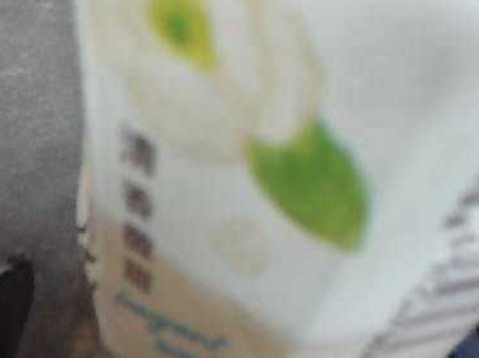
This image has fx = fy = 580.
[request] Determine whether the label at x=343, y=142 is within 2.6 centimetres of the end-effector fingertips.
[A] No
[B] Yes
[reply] A
